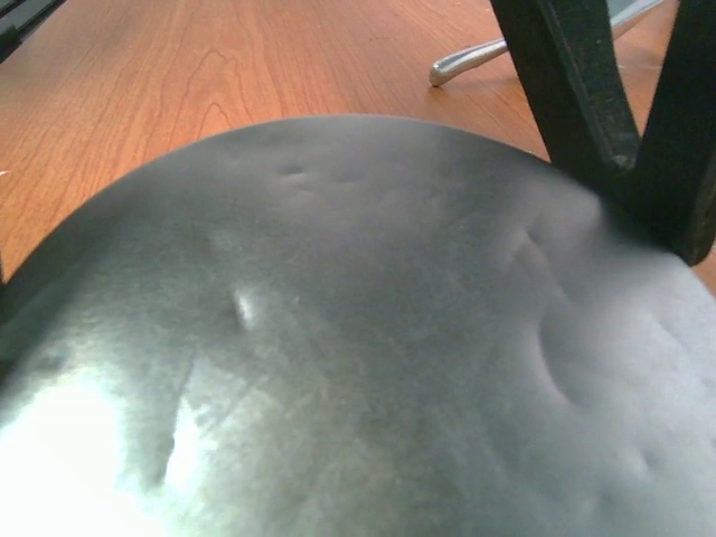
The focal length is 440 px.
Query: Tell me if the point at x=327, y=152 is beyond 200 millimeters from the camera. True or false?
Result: False
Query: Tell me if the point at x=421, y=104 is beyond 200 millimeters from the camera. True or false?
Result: True
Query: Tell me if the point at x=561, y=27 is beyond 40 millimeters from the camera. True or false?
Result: True
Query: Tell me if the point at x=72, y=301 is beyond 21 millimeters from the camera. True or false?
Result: True
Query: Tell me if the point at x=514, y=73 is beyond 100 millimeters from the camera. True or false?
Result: True
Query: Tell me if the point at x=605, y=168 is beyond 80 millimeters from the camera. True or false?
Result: False
